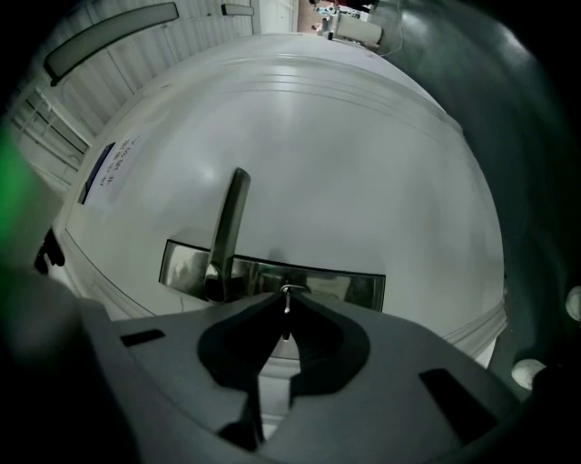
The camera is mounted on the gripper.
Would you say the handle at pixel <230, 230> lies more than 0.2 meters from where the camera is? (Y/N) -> N.
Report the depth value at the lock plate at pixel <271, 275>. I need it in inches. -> About 6.4 inches.
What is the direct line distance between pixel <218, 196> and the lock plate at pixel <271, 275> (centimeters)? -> About 14.5 centimeters.
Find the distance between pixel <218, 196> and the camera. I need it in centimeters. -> About 19.7 centimeters.
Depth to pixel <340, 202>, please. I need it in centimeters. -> About 19.8 centimeters.
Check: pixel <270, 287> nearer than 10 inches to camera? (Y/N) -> Y.
